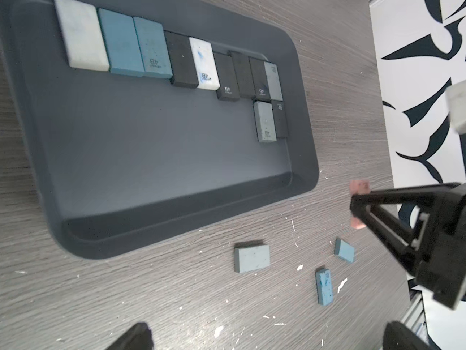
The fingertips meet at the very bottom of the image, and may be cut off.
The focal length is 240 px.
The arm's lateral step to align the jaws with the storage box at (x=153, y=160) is 0.10 m left.
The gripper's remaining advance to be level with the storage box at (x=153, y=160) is 0.15 m.
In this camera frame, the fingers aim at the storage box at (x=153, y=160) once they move up.
